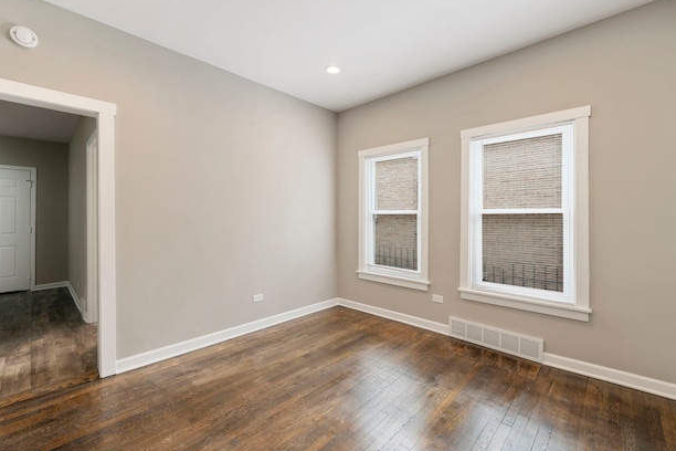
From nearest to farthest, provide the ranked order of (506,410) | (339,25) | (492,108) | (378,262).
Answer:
(506,410)
(339,25)
(492,108)
(378,262)

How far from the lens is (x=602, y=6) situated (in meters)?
2.42

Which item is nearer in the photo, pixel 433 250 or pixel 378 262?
pixel 433 250

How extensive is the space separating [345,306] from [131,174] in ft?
10.6

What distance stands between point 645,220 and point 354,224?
10.1ft

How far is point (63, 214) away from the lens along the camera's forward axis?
6.06 m

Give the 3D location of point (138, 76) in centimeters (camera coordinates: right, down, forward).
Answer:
(-182, -136, 283)

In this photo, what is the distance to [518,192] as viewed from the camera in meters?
3.15

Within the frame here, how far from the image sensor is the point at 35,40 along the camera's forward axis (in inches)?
90.6

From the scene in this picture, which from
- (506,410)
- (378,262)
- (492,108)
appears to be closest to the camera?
(506,410)

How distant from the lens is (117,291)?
2.74 meters

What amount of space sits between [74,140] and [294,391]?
225 inches

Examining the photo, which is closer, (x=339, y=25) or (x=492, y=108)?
(x=339, y=25)

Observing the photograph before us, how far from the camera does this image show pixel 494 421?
6.89 ft

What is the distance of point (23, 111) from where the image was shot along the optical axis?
4.20 meters

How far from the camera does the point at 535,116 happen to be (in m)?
2.93

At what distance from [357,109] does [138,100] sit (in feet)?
9.04

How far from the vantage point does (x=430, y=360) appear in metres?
2.98

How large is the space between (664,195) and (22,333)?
252 inches

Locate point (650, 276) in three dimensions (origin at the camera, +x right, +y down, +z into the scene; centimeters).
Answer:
(242, 40, 244)

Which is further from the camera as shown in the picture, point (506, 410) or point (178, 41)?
point (178, 41)

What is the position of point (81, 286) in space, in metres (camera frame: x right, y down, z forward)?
(-3.79, 0.90, 4.60)

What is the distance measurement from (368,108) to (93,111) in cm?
313
